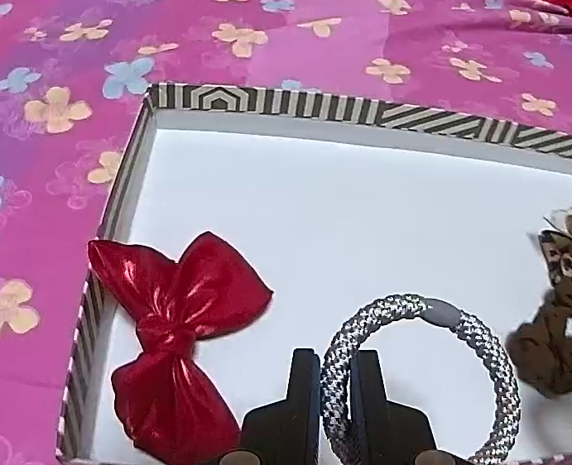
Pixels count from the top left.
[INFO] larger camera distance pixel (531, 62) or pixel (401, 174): Pixel (531, 62)
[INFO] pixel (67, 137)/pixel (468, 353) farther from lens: Pixel (67, 137)
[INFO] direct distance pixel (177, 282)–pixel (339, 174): 135 mm
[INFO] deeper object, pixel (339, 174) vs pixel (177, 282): Pixel (339, 174)
